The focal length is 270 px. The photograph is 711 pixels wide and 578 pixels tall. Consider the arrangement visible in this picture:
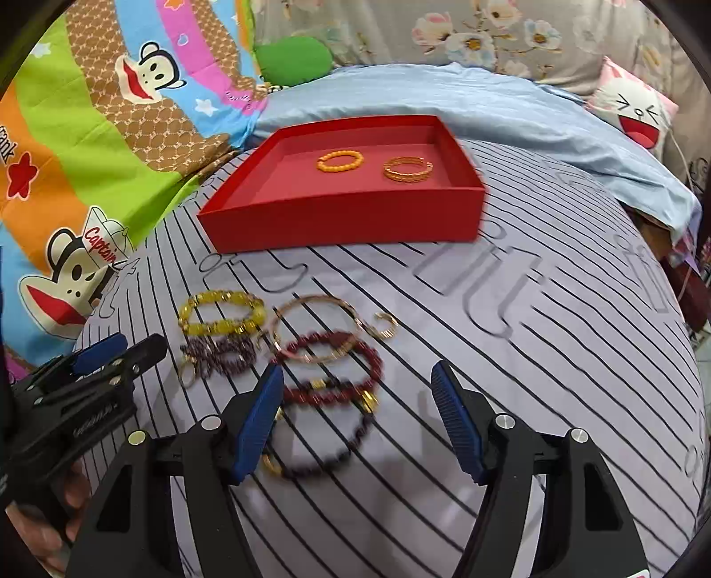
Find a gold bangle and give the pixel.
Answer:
[407,168]

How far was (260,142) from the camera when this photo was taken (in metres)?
0.520

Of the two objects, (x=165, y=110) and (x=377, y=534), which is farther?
(x=165, y=110)

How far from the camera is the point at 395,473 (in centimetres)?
11.9

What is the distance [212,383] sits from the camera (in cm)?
16.3

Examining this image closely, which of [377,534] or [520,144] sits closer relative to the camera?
[377,534]

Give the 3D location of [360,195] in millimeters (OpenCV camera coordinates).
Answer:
(2, -72, 184)

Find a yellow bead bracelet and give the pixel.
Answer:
(222,313)

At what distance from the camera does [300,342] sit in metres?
0.172

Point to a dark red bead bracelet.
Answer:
[332, 372]

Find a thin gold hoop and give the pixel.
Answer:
[310, 328]

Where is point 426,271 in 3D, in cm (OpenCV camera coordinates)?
(5.1, -2.0, 19.6)

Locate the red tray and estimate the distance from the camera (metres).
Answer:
(343,223), 0.205 metres

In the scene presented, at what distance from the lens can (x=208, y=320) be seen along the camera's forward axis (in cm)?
19.7

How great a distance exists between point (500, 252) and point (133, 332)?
1.113 feet

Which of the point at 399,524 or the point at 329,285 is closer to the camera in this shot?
the point at 399,524

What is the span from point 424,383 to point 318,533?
10.3 cm

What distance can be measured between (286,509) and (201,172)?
1.703ft

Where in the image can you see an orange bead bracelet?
(341,159)

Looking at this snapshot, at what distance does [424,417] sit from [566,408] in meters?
0.089

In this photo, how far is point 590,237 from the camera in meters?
0.198

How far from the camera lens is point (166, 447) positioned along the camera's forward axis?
62 mm

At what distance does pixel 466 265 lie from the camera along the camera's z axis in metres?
0.196
